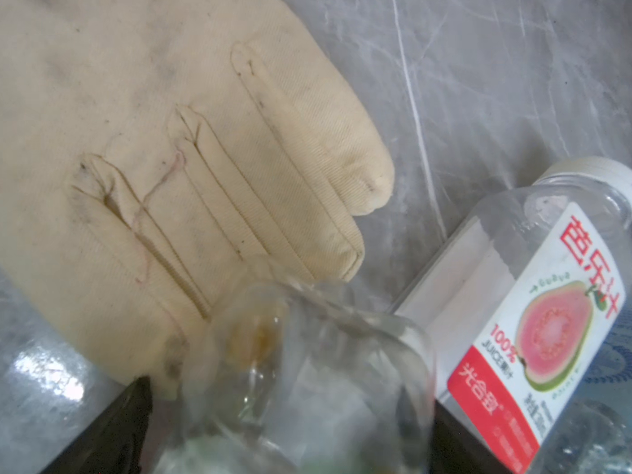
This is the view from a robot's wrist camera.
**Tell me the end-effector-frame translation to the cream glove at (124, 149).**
Left 50 millimetres, up 65 millimetres, forward 39 millimetres

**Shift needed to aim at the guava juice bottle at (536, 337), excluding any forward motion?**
Right 96 millimetres, up 5 millimetres

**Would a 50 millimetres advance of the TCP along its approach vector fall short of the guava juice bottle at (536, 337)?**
No

